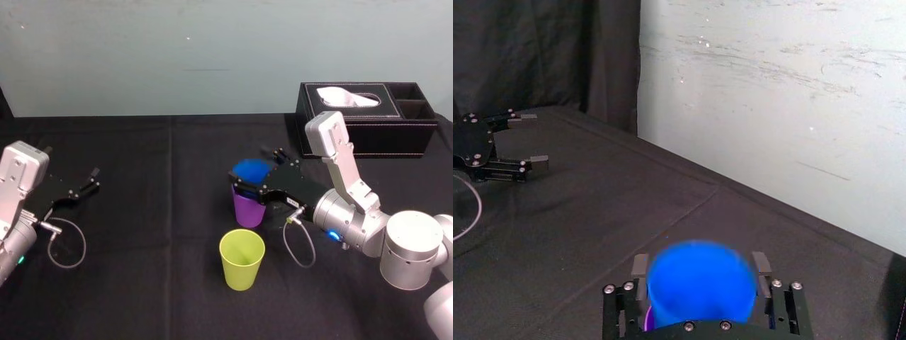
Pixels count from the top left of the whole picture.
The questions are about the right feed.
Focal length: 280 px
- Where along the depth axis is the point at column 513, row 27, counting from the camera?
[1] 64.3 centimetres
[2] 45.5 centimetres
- 1
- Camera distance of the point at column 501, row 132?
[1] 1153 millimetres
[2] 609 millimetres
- 2
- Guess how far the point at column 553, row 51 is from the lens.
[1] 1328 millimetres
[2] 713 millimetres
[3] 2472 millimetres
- 2
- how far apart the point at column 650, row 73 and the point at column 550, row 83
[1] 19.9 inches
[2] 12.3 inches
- 2
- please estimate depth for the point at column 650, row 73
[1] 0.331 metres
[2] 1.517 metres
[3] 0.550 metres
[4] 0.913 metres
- 4
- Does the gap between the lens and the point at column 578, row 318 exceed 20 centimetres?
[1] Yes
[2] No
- 1
